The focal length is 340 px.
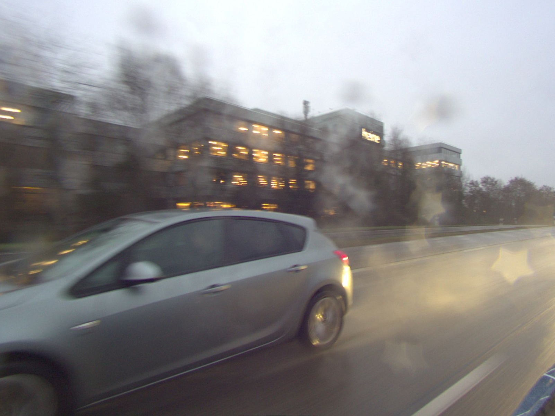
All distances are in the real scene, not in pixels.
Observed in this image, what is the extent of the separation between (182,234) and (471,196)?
72189 mm

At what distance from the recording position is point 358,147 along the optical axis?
35.4 metres

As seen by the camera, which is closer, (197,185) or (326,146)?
(197,185)

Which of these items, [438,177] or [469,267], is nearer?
[469,267]

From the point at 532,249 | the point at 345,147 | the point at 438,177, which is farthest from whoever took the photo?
the point at 438,177

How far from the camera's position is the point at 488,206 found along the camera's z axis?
6678 centimetres

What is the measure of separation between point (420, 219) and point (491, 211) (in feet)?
122

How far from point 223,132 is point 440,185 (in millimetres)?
44002

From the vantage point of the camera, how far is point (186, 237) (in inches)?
109

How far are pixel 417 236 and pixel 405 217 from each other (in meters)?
27.4

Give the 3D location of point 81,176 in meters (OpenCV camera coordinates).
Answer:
(-11.75, -1.82, 20.68)

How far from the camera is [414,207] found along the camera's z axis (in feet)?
151

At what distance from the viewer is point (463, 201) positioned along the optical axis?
57.6 metres

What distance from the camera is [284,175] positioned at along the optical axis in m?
30.2

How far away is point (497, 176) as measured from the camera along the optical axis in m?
77.8

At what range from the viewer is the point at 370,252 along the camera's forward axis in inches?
461

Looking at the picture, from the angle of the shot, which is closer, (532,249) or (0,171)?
(532,249)

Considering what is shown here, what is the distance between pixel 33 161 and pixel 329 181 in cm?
2697

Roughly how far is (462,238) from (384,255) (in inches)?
320

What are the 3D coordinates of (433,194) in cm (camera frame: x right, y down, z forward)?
(2422, -199, 5329)

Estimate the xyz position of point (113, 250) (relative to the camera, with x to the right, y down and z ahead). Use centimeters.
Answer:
(-169, 42, 356)

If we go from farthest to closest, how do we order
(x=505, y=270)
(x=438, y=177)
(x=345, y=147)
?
1. (x=438, y=177)
2. (x=345, y=147)
3. (x=505, y=270)

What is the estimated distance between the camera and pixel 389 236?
17.4 m
